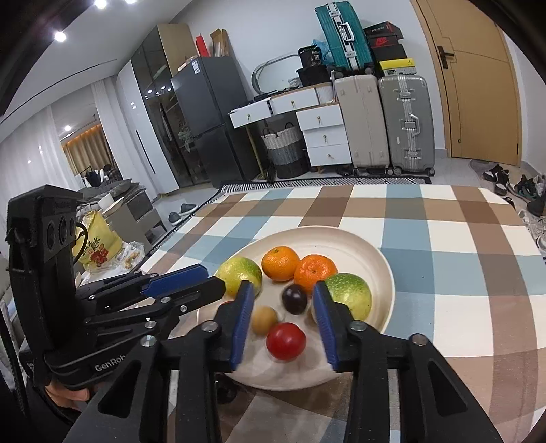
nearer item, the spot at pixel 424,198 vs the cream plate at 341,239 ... the cream plate at 341,239
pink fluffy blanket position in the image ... pink fluffy blanket not visible
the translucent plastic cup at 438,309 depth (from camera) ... not found
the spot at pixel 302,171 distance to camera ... 2.4m
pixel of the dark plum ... 294,298
